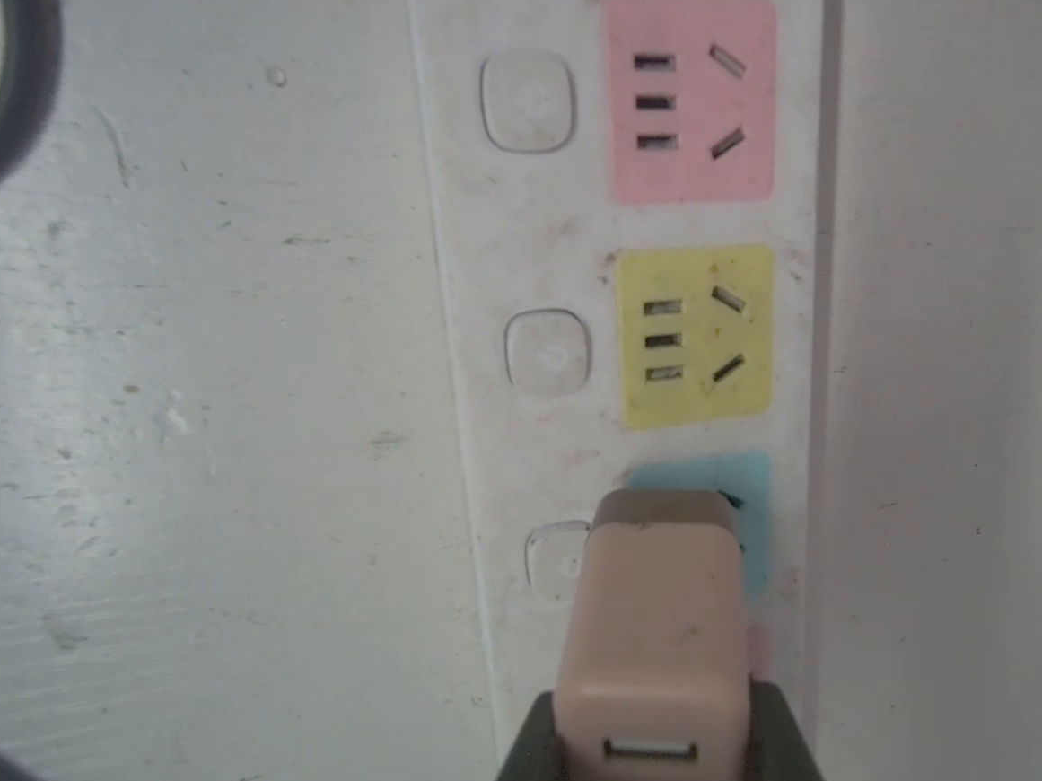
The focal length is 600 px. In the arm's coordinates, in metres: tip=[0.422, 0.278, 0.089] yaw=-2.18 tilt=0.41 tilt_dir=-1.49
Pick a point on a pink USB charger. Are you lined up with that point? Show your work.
Pink USB charger: pixel (652, 611)
Going straight down, the gripper lands at: (641, 724)
Offset right in the picture ≈ 0.000 m
Offset up in the picture ≈ 0.022 m
Picture right, in the arm's axes = (cos(yaw), sin(yaw)) = (cos(-2.18), sin(-2.18)) = (-0.572, -0.820)
Picture up, in the arm's axes = (-sin(yaw), cos(yaw)) = (0.820, -0.572)
Move = offset right · picture right + offset up · picture up = 0.000 · (-0.572, -0.820) + 0.022 · (0.820, -0.572) = (0.018, -0.013) m
New position = tip + move = (0.422, 0.278) + (0.018, -0.013) = (0.440, 0.265) m
Distance to move = √(0.018² + (-0.013)²) = 0.022 m
Lined up (within 0.02 m)? 0.022 ≥ 0.02, so no
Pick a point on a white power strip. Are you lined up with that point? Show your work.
White power strip: pixel (527, 285)
Going straight down, the gripper lands at: (641, 724)
Offset right in the picture ≈ -0.009 m
Offset up in the picture ≈ 0.061 m
Picture right, in the arm's axes = (cos(yaw), sin(yaw)) = (cos(-2.18), sin(-2.18)) = (-0.572, -0.820)
Picture up, in the arm's axes = (-sin(yaw), cos(yaw)) = (0.820, -0.572)
Move = offset right · picture right + offset up · picture up = -0.009 · (-0.572, -0.820) + 0.061 · (0.820, -0.572) = (0.055, -0.028) m
New position = tip + move = (0.422, 0.278) + (0.055, -0.028) = (0.477, 0.250) m
Distance to move = √(0.055² + (-0.028)²) = 0.062 m
Lined up (within 0.02 m)? 0.062 ≥ 0.02, so no
